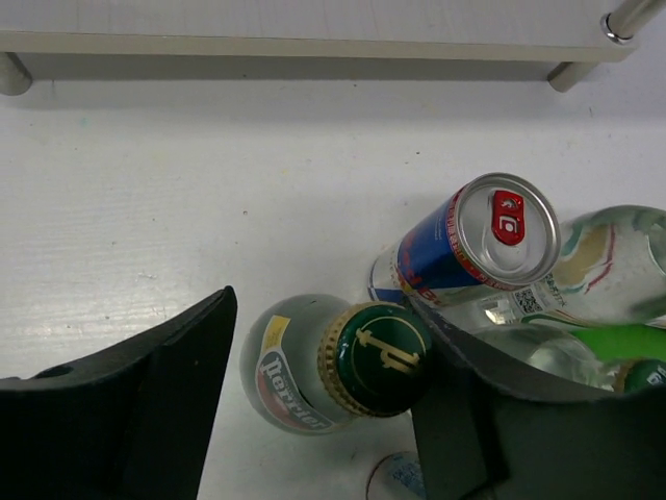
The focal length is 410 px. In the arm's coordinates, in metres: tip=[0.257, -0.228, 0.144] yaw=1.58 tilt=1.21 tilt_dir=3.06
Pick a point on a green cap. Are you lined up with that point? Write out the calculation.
Green cap: at (373, 349)
Spot straight below the gripper: (312, 304)
Error right in the image ≈ 0.003 m
Error up in the image ≈ -0.022 m
Image right, in the arm's axes = (cos(yaw), sin(yaw)) = (cos(1.58), sin(1.58)) = (-0.009, 1.000)
Image up, in the arm's axes = (-sin(yaw), cos(yaw)) = (-1.000, -0.009)
Move = error right · image right + error up · image up = 0.003 · (-0.009, 1.000) + (-0.022) · (-1.000, -0.009) = (0.022, 0.003) m
Target = tip + move = (0.257, -0.228) + (0.022, 0.003) = (0.279, -0.225) m
Distance to move = √(0.022² + 0.003²) = 0.022 m
Lined up (within 0.02 m)? 0.022 ≥ 0.02, so no
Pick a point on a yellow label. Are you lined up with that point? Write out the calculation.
Yellow label: at (278, 323)
Spot straight below the gripper: (312, 304)
Error right in the image ≈ -0.011 m
Error up in the image ≈ -0.007 m
Image right, in the arm's axes = (cos(yaw), sin(yaw)) = (cos(1.58), sin(1.58)) = (-0.009, 1.000)
Image up, in the arm's axes = (-sin(yaw), cos(yaw)) = (-1.000, -0.009)
Move = error right · image right + error up · image up = -0.011 · (-0.009, 1.000) + (-0.007) · (-1.000, -0.009) = (0.007, -0.011) m
Target = tip + move = (0.257, -0.228) + (0.007, -0.011) = (0.264, -0.239) m
Distance to move = √(0.007² + (-0.011)²) = 0.013 m
Lined up (within 0.02 m)? 0.013 < 0.02, so yes
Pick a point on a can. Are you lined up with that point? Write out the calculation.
Can: at (491, 240)
Spot straight below the gripper: (312, 304)
Error right in the image ≈ 0.074 m
Error up in the image ≈ 0.029 m
Image right, in the arm's axes = (cos(yaw), sin(yaw)) = (cos(1.58), sin(1.58)) = (-0.009, 1.000)
Image up, in the arm's axes = (-sin(yaw), cos(yaw)) = (-1.000, -0.009)
Move = error right · image right + error up · image up = 0.074 · (-0.009, 1.000) + 0.029 · (-1.000, -0.009) = (-0.030, 0.074) m
Target = tip + move = (0.257, -0.228) + (-0.030, 0.074) = (0.227, -0.154) m
Distance to move = √((-0.030)² + 0.074²) = 0.080 m
Lined up (within 0.02 m)? 0.080 ≥ 0.02, so no
